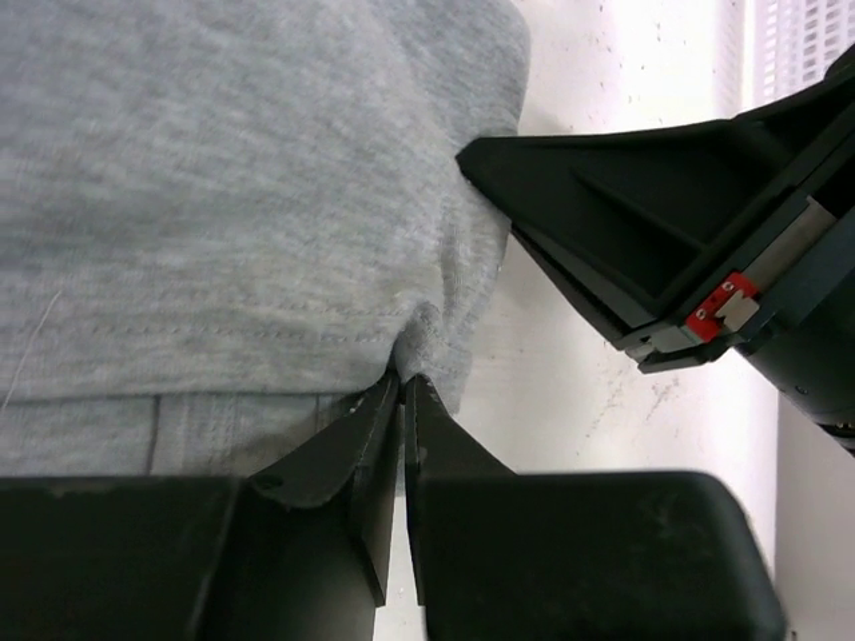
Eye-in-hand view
[request] Exercise: find the lateral displacement from the fingertips to the grey cloth at (242,175). Use mm. Number only. Positive means right.
[reply] -34
[request] How far is it, along the gripper's heading, from the fingertips to the grey cloth at (242,175), in mm? Number only.
[reply] 18
